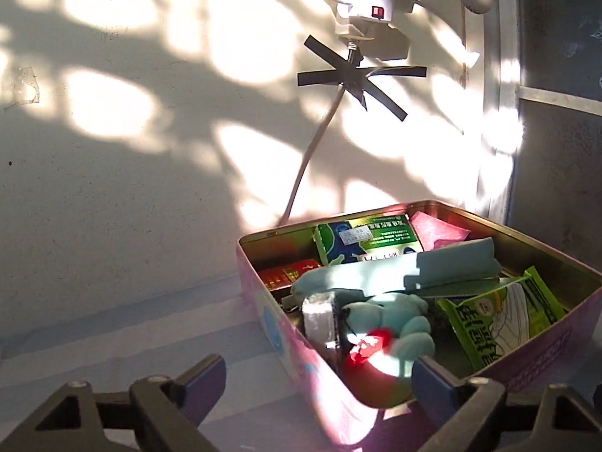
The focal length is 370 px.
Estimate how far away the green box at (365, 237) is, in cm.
48.4
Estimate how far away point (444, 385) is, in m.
0.107
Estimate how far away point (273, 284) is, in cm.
43.5
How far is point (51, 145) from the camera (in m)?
0.319
